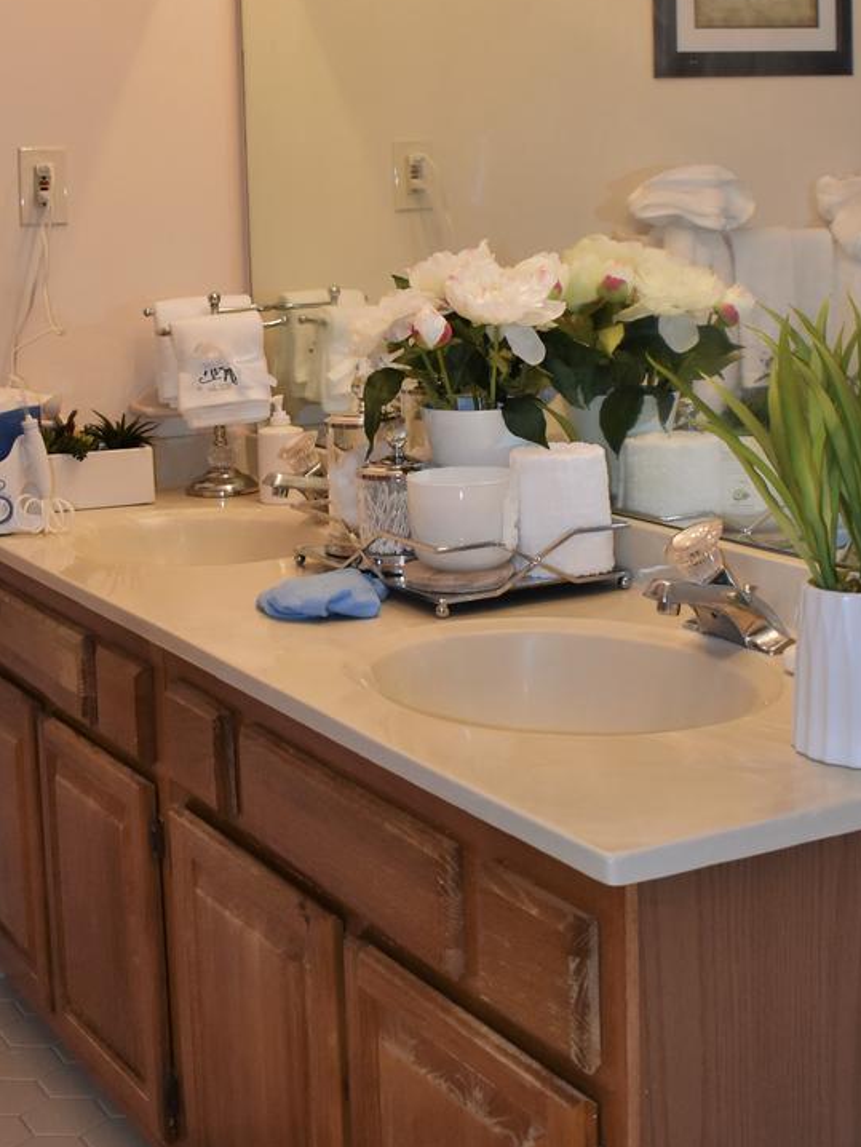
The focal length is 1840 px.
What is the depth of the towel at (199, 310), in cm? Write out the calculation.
Edges: (174, 297), (174, 409)
Physical size ≈ 18.7 cm
Size in the image = 409 - 297 = 112 px
Distance from the camera = focal length × physical size / size in the image = 1840 × 18.7 / 112 = 307.2 cm
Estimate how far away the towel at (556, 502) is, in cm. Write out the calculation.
Edges: (566, 443), (565, 579)
Physical size ≈ 16.7 cm
Size in the image = √((566 - 565)² + (579 - 443)²) = 136 px
Distance from the camera = focal length × physical size / size in the image = 1840 × 16.7 / 136 = 225.9 cm
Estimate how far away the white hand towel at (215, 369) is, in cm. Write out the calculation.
Edges: (222, 312), (222, 427)
Physical size ≈ 18.3 cm
Size in the image = 427 - 312 = 115 px
Distance from the camera = focal length × physical size / size in the image = 1840 × 18.3 / 115 = 292.8 cm
